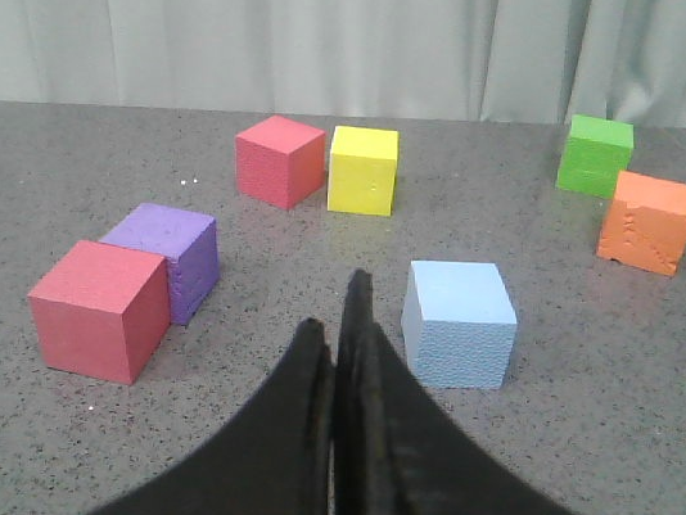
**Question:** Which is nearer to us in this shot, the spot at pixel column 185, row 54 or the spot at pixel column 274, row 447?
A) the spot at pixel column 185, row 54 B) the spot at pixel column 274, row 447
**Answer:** B) the spot at pixel column 274, row 447

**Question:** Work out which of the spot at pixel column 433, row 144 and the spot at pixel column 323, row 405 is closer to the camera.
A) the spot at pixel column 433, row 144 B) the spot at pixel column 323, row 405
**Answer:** B) the spot at pixel column 323, row 405

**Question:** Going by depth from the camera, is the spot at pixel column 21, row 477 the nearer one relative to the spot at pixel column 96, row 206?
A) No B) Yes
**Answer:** B) Yes

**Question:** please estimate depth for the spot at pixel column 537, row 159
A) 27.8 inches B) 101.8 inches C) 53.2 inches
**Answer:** A) 27.8 inches

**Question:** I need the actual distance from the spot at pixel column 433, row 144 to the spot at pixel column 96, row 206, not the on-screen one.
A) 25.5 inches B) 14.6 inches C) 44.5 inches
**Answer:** B) 14.6 inches

